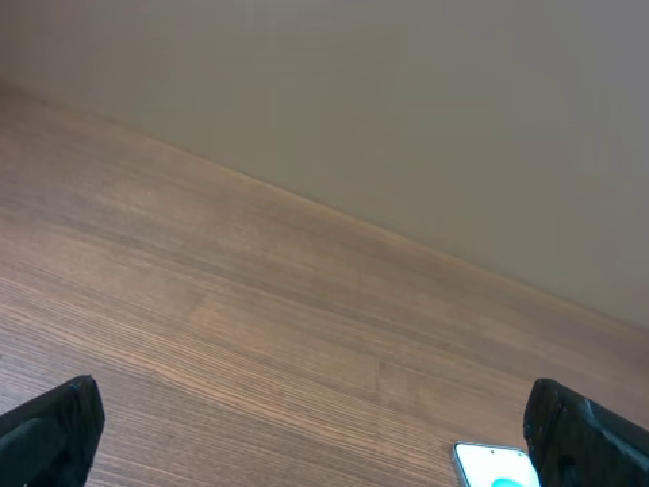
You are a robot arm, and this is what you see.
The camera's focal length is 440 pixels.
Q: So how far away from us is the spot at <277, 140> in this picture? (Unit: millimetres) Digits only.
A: 603
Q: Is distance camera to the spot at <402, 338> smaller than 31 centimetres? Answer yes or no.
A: No
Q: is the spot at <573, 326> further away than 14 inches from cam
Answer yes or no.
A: Yes
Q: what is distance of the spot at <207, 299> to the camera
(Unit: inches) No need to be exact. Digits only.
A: 15
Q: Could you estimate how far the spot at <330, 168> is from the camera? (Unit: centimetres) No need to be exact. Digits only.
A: 61
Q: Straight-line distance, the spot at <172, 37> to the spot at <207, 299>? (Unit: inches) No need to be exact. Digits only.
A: 15
